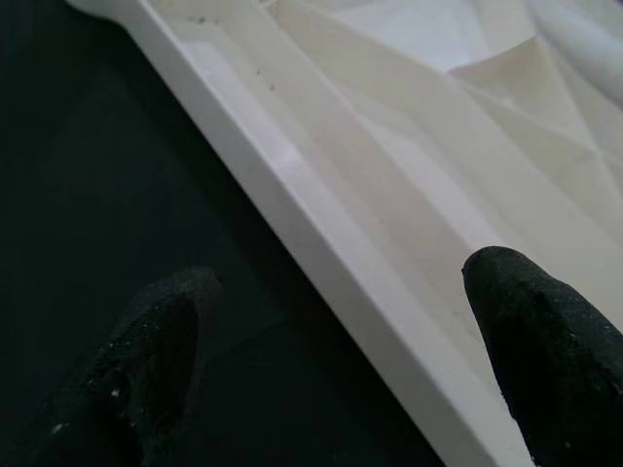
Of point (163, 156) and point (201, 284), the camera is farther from point (163, 156).
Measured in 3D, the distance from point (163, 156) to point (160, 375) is 15.0 cm.
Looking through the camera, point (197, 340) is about 8.3 cm away.
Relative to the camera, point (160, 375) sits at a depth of 7.1 cm.
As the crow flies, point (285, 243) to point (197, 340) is 8.2 cm.
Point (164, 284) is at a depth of 8.4 cm.
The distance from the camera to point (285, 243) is 16.2 cm.
